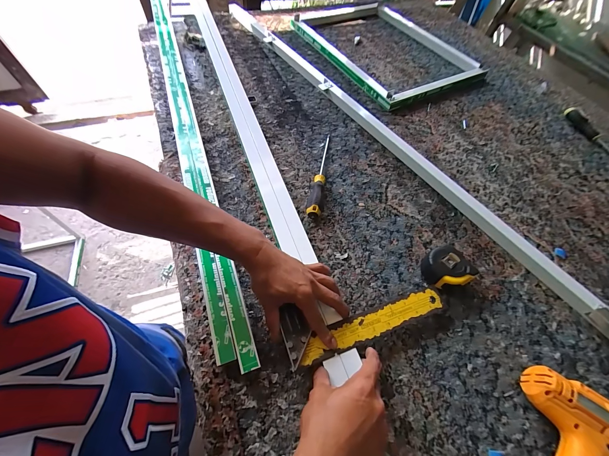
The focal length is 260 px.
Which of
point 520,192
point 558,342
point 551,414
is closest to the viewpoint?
point 551,414

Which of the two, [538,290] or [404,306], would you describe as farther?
[538,290]

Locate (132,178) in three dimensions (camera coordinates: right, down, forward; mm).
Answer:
(-195, -57, 292)

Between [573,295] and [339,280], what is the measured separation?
390 mm

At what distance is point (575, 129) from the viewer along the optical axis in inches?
28.00

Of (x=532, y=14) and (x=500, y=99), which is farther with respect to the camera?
(x=532, y=14)

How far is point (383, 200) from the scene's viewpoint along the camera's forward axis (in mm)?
532

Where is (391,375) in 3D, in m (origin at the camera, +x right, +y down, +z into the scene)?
(0.123, 0.208, 0.361)

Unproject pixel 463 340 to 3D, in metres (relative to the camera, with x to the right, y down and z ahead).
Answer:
(0.244, 0.173, 0.394)

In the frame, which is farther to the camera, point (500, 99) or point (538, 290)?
point (500, 99)

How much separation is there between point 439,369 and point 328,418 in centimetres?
20.7

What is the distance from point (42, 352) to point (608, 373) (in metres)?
0.684

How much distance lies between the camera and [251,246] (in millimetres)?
331

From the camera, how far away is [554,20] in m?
1.524

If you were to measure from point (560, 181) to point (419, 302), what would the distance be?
20.38 inches

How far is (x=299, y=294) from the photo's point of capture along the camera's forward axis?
1.079 feet

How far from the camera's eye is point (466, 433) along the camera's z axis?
0.332 meters

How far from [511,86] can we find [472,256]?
27.71 inches

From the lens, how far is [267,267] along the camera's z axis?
0.333 metres

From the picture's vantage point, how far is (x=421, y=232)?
49.6 cm

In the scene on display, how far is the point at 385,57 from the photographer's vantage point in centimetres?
86.3

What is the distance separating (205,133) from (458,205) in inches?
22.86

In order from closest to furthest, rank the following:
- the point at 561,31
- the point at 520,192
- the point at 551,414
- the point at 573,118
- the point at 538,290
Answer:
the point at 551,414 < the point at 538,290 < the point at 520,192 < the point at 573,118 < the point at 561,31
